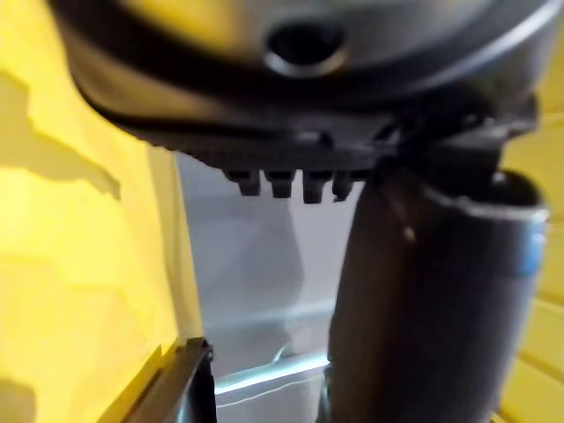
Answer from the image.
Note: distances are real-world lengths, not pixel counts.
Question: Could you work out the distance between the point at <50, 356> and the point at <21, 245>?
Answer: 2.0 inches

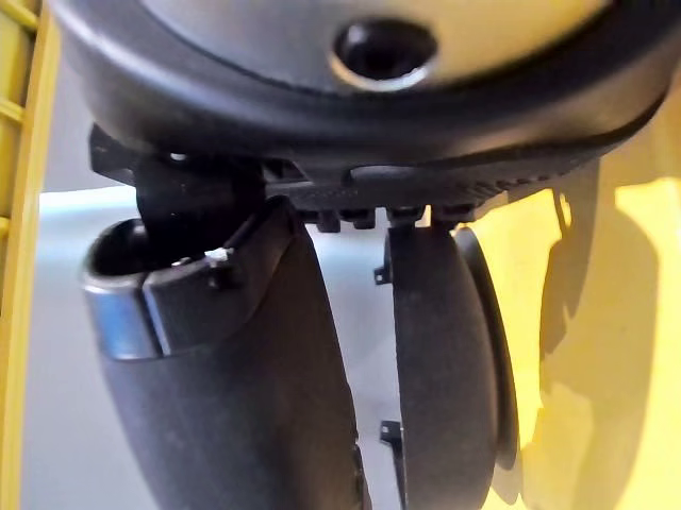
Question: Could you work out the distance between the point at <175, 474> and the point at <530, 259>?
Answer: 4.1 inches

